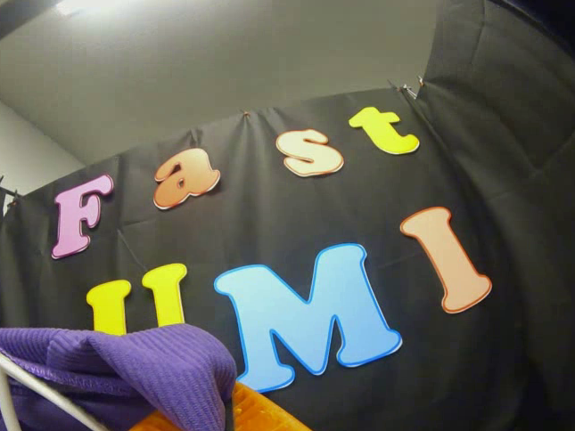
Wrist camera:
<question>Which one is deeper in the image, the spot at pixel column 439, row 372 or the spot at pixel column 90, row 247? Answer in a sentence.</question>
<answer>The spot at pixel column 90, row 247 is further away.</answer>
<question>depth from camera for the spot at pixel column 36, row 117
Round it. Tell me briefly.</question>
<answer>Maybe 157 cm.</answer>
<question>how far away is the spot at pixel column 336, row 234 from the camera in this shot
Round it. Tell me briefly.</question>
<answer>Roughly 64 cm.</answer>
<question>Depth to the spot at pixel column 62, row 376, please. Round it. Tell me briefly.</question>
<answer>Estimated at 8 cm.</answer>
<question>Can you see whether the spot at pixel column 412, row 233 or the spot at pixel column 410, row 418 is farther from the camera? Answer in a sentence.</question>
<answer>The spot at pixel column 412, row 233 is further away.</answer>
